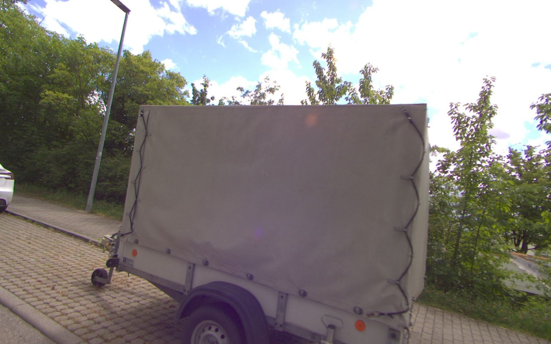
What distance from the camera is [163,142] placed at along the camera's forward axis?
9.20 ft

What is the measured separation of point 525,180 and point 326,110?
37.2 meters

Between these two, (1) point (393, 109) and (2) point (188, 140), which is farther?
(2) point (188, 140)

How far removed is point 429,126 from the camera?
72.5 inches

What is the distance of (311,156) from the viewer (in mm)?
2109

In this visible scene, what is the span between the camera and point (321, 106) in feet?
6.94

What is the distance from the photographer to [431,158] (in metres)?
1.91

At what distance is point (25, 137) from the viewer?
1173cm

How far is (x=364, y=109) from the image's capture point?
2006 millimetres

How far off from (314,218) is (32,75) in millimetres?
14597

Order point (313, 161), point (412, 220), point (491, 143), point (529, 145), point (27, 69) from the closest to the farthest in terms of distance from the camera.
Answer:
point (412, 220) < point (313, 161) < point (491, 143) < point (27, 69) < point (529, 145)

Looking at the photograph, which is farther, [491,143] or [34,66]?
[34,66]

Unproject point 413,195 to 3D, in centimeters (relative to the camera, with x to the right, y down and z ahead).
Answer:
(82, 14, 182)

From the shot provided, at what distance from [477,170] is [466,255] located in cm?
160

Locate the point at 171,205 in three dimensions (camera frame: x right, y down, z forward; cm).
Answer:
(-90, 28, 265)

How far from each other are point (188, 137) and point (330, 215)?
1424mm

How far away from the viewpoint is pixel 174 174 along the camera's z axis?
270 cm

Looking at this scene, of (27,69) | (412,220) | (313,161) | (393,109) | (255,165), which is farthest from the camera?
(27,69)

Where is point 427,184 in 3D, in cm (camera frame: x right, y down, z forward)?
(90, 7, 183)

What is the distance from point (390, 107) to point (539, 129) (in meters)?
6.34

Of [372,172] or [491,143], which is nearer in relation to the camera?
[372,172]

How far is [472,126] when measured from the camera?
266 inches

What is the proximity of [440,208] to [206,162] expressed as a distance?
5.23 meters
